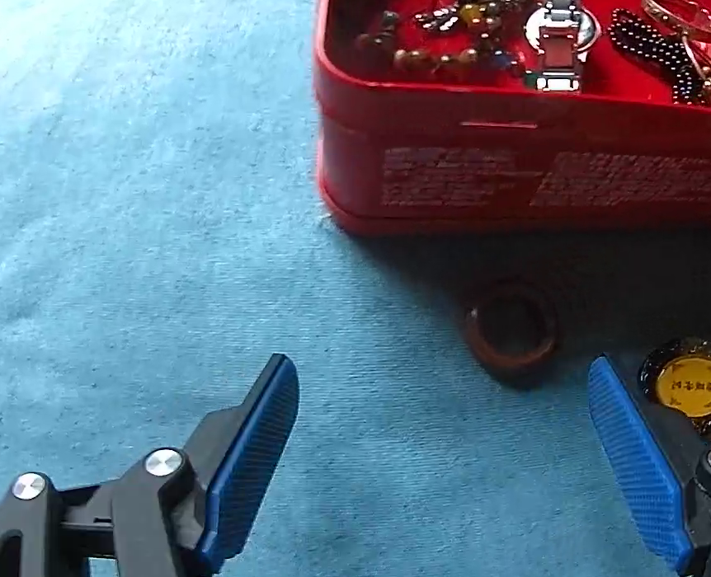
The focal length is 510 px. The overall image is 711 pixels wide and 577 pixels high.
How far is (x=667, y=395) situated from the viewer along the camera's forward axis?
133mm

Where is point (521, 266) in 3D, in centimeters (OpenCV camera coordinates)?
(5.3, -0.6, 15.5)

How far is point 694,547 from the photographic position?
55 mm

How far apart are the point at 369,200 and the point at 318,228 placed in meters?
0.03

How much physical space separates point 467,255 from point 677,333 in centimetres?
7.8

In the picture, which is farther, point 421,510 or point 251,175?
point 251,175

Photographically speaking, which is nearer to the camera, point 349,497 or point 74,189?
point 349,497

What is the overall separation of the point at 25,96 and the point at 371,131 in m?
0.18

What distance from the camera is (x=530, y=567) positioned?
0.12m

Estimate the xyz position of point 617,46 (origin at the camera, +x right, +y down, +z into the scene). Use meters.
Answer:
(0.118, -0.110, 0.189)

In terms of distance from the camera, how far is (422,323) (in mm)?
150

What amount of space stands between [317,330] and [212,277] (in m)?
0.04

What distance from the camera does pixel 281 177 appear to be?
0.547 feet

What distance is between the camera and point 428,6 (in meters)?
0.19

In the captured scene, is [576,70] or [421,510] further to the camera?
[576,70]

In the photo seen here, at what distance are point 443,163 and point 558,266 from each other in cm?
6.1

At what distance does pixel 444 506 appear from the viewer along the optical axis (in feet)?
0.43

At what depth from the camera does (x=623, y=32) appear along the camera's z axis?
18.6 centimetres

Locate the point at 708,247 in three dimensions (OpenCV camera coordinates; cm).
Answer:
(13.1, -1.2, 15.6)

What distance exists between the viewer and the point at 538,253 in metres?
0.16

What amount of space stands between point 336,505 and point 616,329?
4.02 inches
